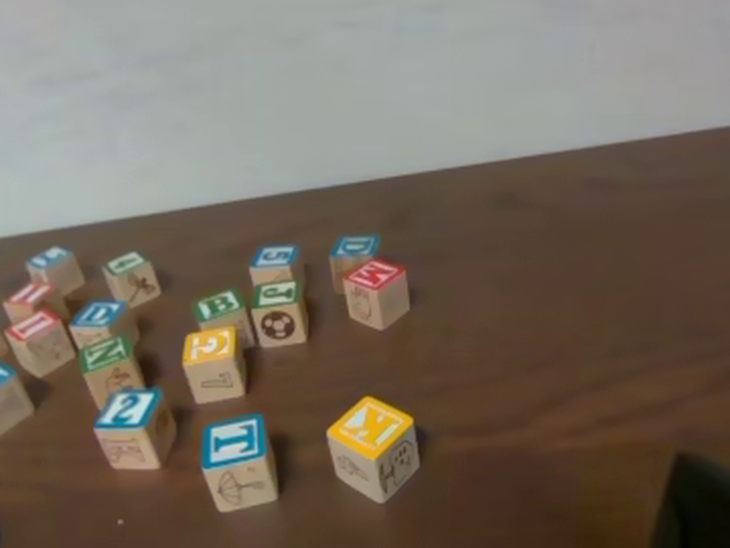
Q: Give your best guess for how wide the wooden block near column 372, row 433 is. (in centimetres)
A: 4.4 cm.
